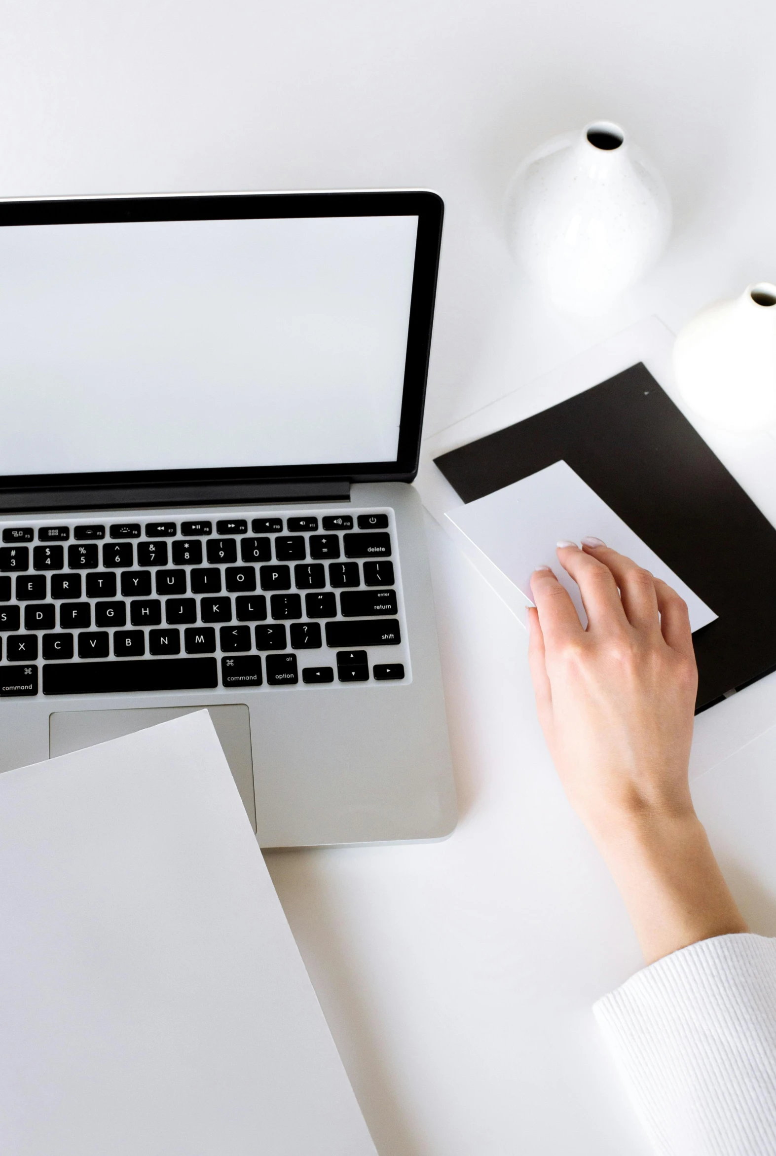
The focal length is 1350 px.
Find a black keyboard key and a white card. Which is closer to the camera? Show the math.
Black keyboard key: pixel (131, 676), depth ~ 69.3 cm
White card: pixel (538, 533), depth ~ 76.2 cm
Comparison: 69.3 < 76.2
Closer: black keyboard key
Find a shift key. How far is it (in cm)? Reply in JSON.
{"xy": [363, 634], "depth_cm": 71.0}
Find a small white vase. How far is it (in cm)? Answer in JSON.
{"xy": [588, 216], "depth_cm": 77.9}
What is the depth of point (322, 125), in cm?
89.3
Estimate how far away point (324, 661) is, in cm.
70.3
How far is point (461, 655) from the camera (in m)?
0.74
